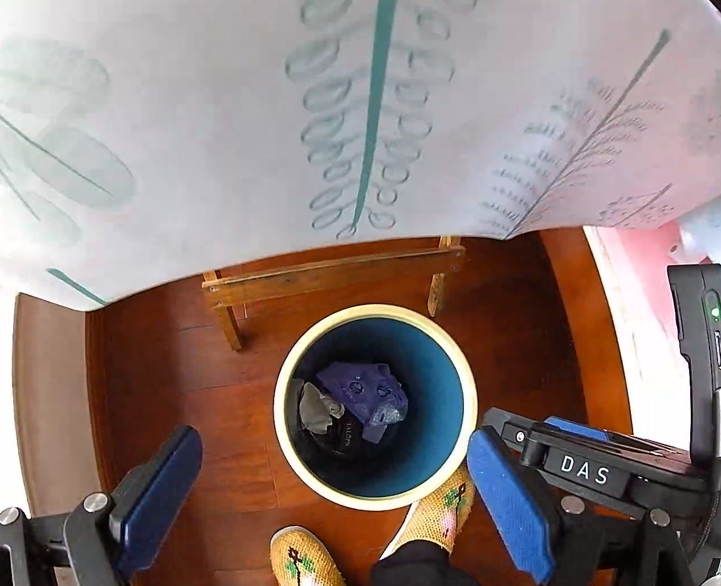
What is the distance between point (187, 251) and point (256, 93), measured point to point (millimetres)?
about 82 millimetres

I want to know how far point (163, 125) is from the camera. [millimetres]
about 68 millimetres

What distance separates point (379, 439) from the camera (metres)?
about 0.555 metres

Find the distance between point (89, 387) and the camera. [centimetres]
about 47.4 centimetres

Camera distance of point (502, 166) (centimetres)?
about 11.9 centimetres

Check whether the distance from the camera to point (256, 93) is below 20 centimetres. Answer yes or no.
yes

